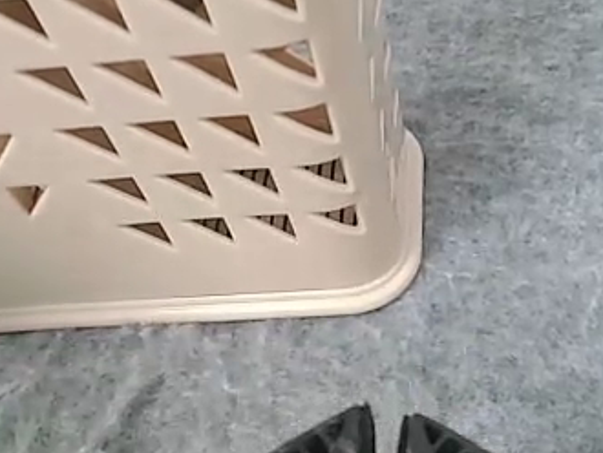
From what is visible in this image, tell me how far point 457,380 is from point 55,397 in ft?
0.343

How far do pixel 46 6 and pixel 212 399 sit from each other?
0.101m

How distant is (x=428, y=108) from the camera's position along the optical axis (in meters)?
0.258

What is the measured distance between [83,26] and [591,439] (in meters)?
0.137

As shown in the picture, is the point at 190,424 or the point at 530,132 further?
the point at 530,132

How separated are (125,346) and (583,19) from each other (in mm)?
178

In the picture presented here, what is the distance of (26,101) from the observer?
178mm

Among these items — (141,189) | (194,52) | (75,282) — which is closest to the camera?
(194,52)

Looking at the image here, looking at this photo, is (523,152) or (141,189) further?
(523,152)

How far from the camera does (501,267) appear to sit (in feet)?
0.704

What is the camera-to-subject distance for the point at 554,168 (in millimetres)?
231

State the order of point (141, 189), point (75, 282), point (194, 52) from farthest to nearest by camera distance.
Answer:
point (75, 282) > point (141, 189) > point (194, 52)

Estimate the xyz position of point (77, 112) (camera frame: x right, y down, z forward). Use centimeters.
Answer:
(-4.4, -2.3, 17.8)

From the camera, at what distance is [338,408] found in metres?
0.201

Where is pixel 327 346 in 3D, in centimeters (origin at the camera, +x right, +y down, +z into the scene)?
(0.7, 3.1, 21.3)

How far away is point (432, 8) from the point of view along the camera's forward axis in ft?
0.956

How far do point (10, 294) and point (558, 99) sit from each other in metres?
0.166

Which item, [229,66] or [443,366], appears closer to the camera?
[229,66]

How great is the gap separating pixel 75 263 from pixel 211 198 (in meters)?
0.048

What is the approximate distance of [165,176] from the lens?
19.0 centimetres

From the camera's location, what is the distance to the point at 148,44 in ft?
0.530

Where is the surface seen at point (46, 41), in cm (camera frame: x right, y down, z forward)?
(-4.6, -3.4, 16.6)

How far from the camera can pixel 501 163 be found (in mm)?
237
